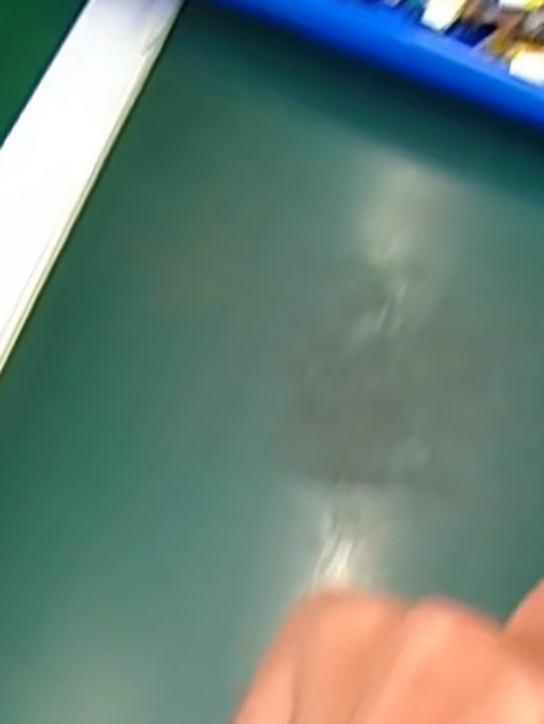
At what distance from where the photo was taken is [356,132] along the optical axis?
1.578 feet

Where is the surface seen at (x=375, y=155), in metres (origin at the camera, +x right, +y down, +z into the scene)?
(0.047, -0.093, 0.473)

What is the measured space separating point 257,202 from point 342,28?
0.287 feet

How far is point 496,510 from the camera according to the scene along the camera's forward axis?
341mm

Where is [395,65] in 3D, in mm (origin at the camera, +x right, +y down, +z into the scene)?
(56, -136, 473)

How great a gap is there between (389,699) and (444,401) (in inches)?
6.85

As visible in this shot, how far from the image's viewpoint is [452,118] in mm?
473

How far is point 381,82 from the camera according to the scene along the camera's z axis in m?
0.49

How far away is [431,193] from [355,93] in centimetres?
7.0

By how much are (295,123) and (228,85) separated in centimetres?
3.8

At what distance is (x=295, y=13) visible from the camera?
47.3 cm

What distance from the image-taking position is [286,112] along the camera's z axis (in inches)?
19.26

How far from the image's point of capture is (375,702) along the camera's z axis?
209 millimetres

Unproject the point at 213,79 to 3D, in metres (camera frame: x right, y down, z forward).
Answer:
(-0.027, -0.133, 0.497)

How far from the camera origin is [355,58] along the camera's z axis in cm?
48.8

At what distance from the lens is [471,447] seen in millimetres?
359
